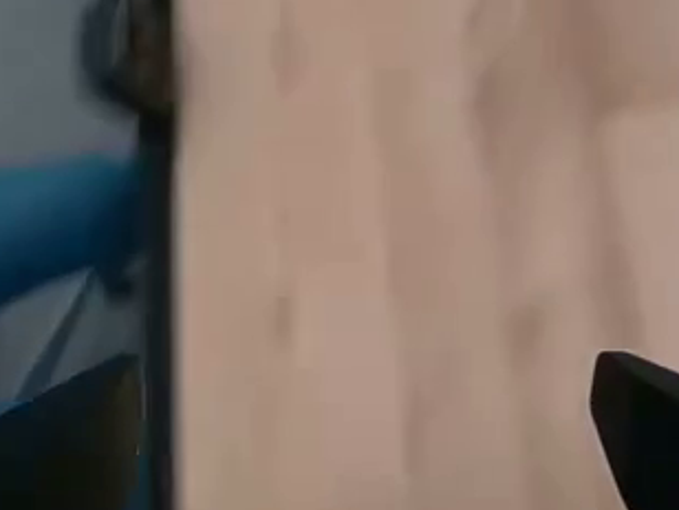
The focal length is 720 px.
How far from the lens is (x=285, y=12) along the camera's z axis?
36.3 centimetres

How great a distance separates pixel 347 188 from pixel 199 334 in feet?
0.313

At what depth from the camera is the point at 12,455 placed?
2.74 inches

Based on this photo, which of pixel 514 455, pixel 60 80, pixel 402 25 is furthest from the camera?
pixel 60 80

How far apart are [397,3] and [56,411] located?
12.01 inches

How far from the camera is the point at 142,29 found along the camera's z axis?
0.345 metres

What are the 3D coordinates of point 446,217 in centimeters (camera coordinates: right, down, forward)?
(4.5, -1.6, 30.9)

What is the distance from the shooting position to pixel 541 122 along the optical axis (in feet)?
1.014

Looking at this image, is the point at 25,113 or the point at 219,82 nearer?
the point at 219,82

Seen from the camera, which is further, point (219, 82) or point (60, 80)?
point (60, 80)

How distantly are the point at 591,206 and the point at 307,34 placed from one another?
0.530 feet

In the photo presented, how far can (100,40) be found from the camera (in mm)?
320

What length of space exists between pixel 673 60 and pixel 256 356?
0.216 metres

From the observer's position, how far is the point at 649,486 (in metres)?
0.094

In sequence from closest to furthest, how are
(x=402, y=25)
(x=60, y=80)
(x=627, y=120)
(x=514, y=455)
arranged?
(x=514, y=455) < (x=627, y=120) < (x=402, y=25) < (x=60, y=80)

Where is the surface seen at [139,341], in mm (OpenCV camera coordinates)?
(-95, 41, 335)

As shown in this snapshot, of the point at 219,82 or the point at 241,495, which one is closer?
the point at 241,495

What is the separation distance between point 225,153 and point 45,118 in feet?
3.967

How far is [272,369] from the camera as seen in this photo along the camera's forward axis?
0.312m

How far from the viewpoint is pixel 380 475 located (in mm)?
287

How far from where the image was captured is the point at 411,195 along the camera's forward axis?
0.316 meters

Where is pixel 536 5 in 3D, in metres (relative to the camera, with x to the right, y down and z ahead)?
(0.088, -0.112, 0.324)

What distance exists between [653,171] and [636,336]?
0.221 ft
